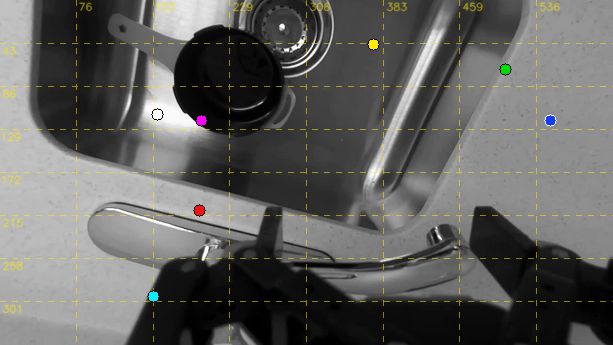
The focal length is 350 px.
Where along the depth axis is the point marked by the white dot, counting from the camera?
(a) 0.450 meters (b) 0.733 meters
a
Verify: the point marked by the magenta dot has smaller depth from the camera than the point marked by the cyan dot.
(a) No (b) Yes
a
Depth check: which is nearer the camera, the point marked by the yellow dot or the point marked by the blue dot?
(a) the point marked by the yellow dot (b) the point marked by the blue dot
b
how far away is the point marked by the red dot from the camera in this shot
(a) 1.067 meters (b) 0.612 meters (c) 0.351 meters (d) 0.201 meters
c
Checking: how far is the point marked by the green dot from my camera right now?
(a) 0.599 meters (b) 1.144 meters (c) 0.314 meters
c
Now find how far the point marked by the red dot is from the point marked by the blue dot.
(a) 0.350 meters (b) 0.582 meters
a
